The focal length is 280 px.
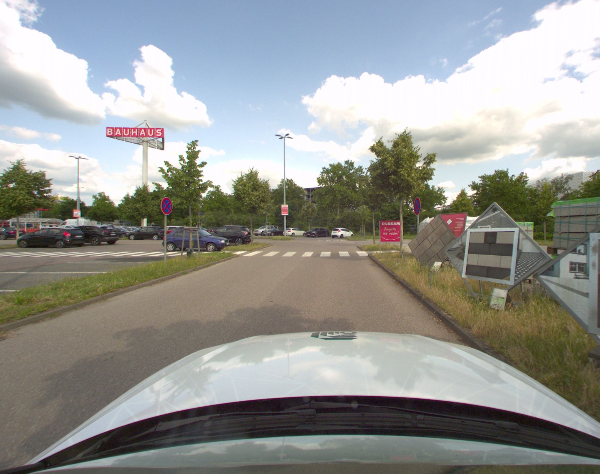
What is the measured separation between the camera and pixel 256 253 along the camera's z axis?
1587 centimetres

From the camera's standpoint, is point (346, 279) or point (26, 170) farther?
point (26, 170)

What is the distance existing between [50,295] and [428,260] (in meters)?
8.51

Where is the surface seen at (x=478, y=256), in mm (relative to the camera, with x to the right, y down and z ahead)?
(3192, 341, 4699)

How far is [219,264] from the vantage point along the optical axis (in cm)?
1150

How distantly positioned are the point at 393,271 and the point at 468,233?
3.61 m

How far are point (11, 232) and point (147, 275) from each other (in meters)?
37.7

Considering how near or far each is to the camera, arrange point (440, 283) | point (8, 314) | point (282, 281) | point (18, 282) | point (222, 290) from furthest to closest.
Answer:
point (18, 282), point (282, 281), point (222, 290), point (440, 283), point (8, 314)

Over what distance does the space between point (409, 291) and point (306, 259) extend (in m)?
6.92

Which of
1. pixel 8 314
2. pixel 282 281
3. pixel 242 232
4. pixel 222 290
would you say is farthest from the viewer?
pixel 242 232

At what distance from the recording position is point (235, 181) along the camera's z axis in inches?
810

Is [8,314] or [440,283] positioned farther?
[440,283]

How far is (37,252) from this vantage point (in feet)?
60.7

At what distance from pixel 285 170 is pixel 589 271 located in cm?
3294

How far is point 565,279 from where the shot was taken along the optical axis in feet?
8.35

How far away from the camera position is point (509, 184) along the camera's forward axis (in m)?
37.4

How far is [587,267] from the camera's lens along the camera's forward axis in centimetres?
237

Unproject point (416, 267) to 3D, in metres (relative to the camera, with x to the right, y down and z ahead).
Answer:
(3.28, 0.84, 7.60)

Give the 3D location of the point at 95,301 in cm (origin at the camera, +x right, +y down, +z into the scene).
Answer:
(-404, 126, 616)

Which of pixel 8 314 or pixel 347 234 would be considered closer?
pixel 8 314

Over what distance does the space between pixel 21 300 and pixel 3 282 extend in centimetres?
421

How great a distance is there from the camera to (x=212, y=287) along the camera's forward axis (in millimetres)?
7325

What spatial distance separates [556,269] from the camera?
2.61 metres
